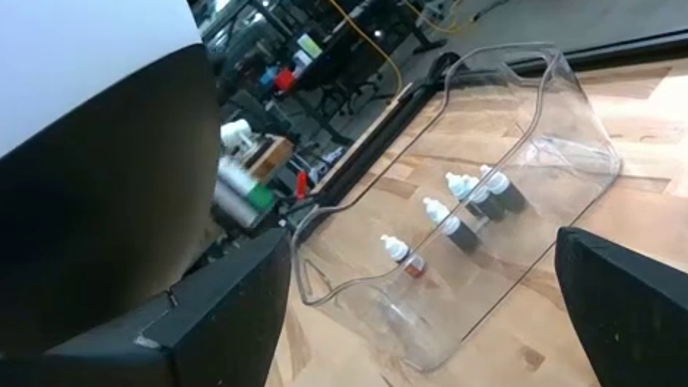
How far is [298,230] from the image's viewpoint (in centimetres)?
79.0

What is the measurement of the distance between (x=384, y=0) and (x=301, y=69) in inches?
41.85

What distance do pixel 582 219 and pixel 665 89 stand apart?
13.5cm

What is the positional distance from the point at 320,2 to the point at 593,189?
4217mm

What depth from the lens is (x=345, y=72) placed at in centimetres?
446.7

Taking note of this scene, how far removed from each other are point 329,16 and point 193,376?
14.624 feet

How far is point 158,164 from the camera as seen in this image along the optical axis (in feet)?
0.397

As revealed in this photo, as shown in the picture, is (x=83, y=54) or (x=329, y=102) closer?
(x=83, y=54)

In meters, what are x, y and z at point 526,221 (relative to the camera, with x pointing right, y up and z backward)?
(0.152, -0.023, -0.385)

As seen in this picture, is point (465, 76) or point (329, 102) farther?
point (329, 102)

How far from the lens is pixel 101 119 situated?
110mm

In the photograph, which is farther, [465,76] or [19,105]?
[465,76]

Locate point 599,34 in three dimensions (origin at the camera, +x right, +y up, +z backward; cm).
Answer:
(130.0, 81.0, -226.6)

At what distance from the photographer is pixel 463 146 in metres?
0.575

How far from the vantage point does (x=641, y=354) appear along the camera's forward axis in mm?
78

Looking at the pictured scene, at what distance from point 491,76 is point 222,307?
2.049ft

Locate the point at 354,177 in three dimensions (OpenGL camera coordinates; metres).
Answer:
(0.019, 0.027, -0.792)

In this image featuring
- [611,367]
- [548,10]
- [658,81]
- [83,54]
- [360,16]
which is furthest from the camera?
[360,16]

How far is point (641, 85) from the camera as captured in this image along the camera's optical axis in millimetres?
385

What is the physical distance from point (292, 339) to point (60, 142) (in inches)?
19.56

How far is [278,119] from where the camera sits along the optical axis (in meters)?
4.344

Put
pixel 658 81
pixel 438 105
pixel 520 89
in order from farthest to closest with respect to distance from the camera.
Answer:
pixel 438 105
pixel 520 89
pixel 658 81

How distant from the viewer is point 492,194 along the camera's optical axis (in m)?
0.396
